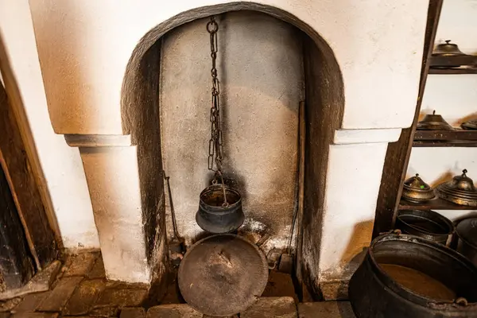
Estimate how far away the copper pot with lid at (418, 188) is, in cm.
202.3
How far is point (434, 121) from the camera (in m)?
1.929
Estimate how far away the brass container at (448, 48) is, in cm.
179.6
